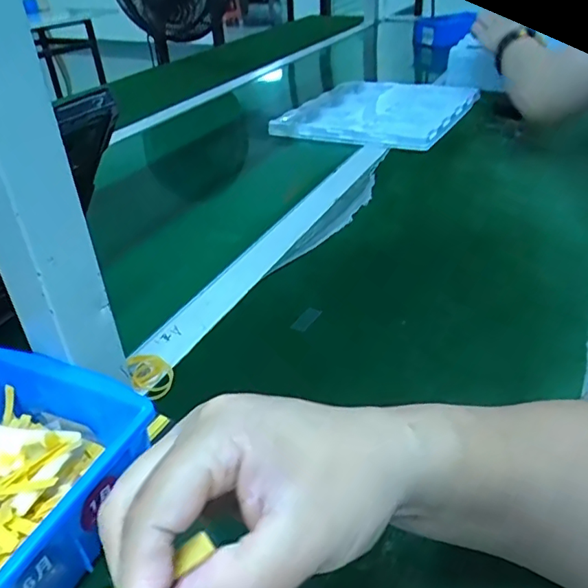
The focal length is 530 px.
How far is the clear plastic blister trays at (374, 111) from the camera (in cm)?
92.7
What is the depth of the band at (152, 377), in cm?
41.5
